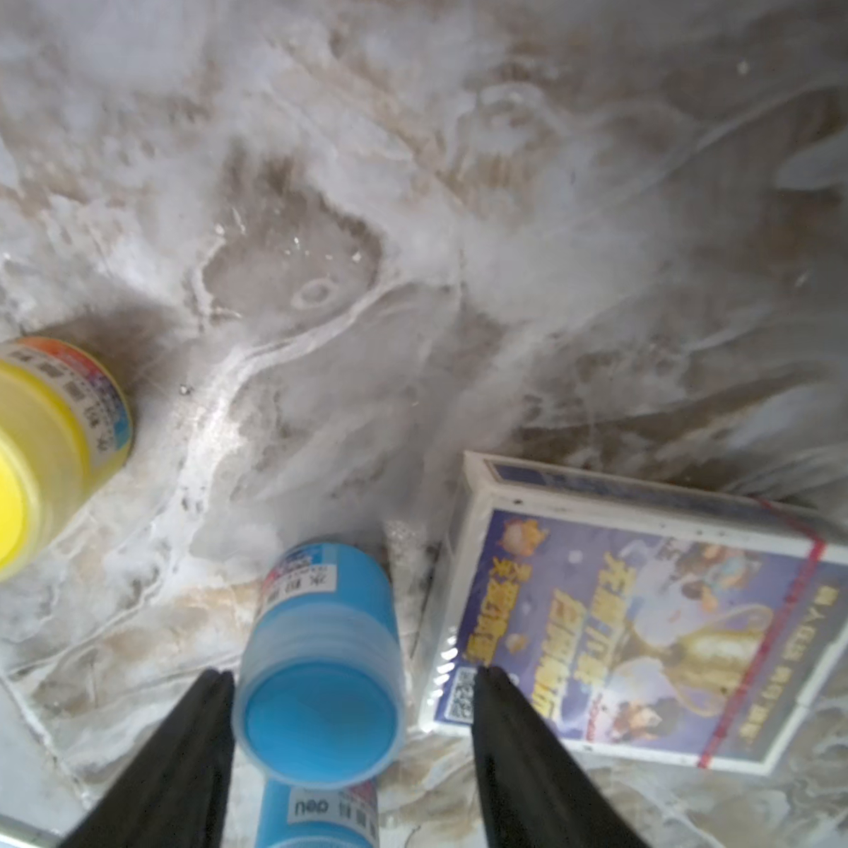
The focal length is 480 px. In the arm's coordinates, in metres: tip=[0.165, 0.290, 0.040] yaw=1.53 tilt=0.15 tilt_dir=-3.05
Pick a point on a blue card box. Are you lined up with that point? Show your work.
Blue card box: at (639, 633)
Where the gripper would land: (358, 693)
Gap right in the image ≈ 0.060 m
Gap up in the image ≈ 0.006 m
Image right, in the arm's axes = (cos(yaw), sin(yaw)) = (cos(1.53), sin(1.53)) = (0.041, 0.999)
Image up, in the arm's axes = (-sin(yaw), cos(yaw)) = (-0.999, 0.041)
Move = gap right · image right + gap up · image up = 0.060 · (0.041, 0.999) + 0.006 · (-0.999, 0.041) = (-0.004, 0.060) m
Goal = tip + move = (0.165, 0.290) + (-0.004, 0.060) = (0.161, 0.350) m
Length of the move = √((-0.004)² + 0.060²) = 0.060 m
Lined up (within 0.02 m)? 0.060 ≥ 0.02, so no
